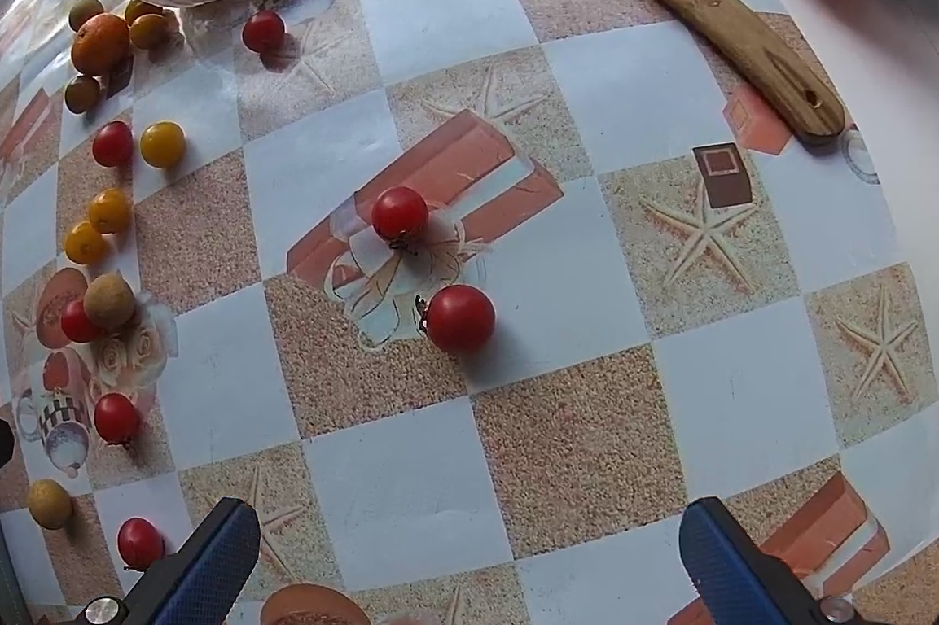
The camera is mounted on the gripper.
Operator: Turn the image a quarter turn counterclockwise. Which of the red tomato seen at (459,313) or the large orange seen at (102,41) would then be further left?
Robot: The large orange.
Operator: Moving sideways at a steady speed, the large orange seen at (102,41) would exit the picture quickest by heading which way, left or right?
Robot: Left.
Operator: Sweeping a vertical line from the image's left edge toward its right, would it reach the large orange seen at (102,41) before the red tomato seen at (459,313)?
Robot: Yes.
